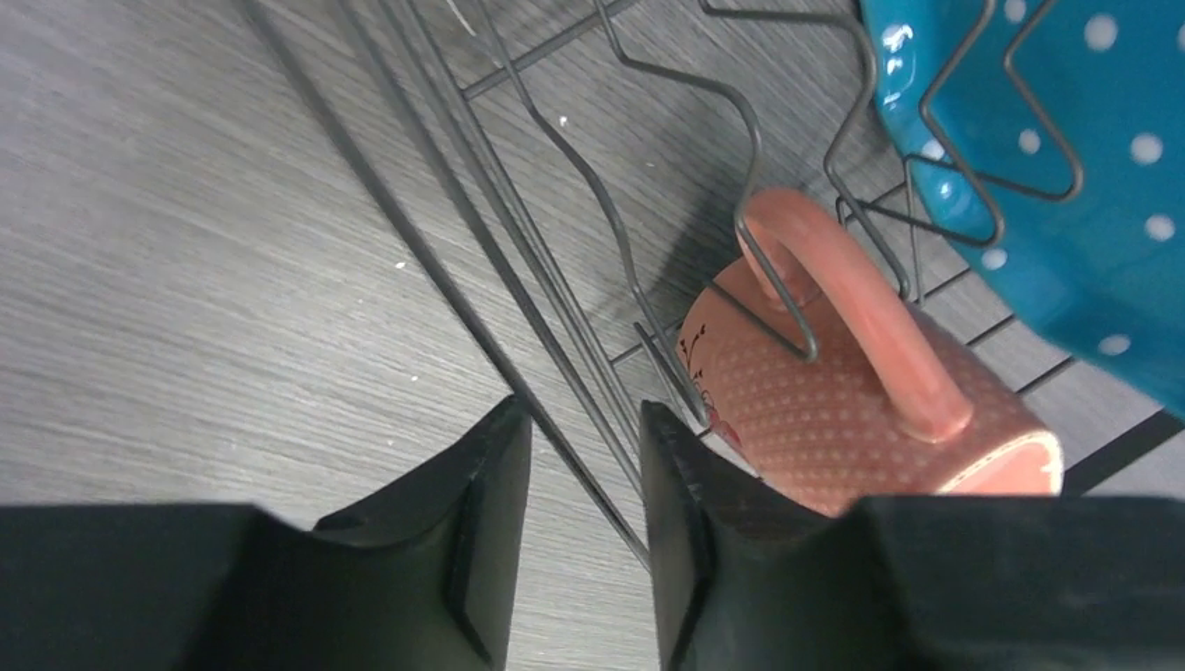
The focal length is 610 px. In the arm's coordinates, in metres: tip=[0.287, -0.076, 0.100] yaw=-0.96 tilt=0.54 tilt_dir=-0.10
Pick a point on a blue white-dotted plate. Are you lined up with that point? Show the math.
Blue white-dotted plate: at (1083, 266)
Where the gripper would land: (497, 286)
Offset right in the picture ≈ 0.172 m
Offset up in the picture ≈ 0.017 m
Picture right, in the arm's axes = (cos(yaw), sin(yaw)) = (cos(-0.96), sin(-0.96)) = (0.574, -0.819)
Picture up, in the arm's axes = (-sin(yaw), cos(yaw)) = (0.819, 0.574)
Move = offset right × picture right + offset up × picture up = 0.172 × (0.574, -0.819) + 0.017 × (0.819, 0.574) = (0.113, -0.131) m
Goal = tip + move = (0.287, -0.076) + (0.113, -0.131) = (0.400, -0.207) m
Distance to move = √(0.113² + (-0.131)²) = 0.173 m
Lined up (within 0.02 m)? 0.173 ≥ 0.02, so no
